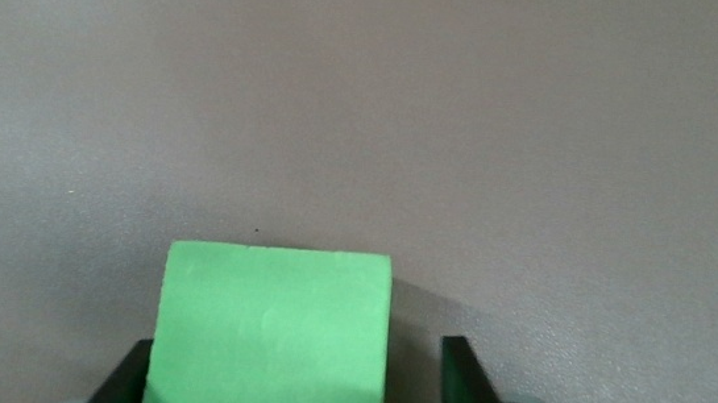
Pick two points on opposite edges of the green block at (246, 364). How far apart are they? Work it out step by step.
Physical span ≈ 5.9 cm
Opposite edges: (151, 358), (384, 373)
Span in pixels = sqrt((384 - 151)^2 + (373 - 358)^2) = 233 px
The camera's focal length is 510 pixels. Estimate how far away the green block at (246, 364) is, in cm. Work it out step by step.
Depth = focal length * physical span / span in pixels = 510 * 5.9 / 233 = 12.9 cm
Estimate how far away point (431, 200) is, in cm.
19.3
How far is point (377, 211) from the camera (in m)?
0.194
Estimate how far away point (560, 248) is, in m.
0.185
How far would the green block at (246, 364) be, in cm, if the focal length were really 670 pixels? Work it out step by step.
Depth = focal length * physical span / span in pixels = 670 * 5.9 / 233 = 17.0 cm
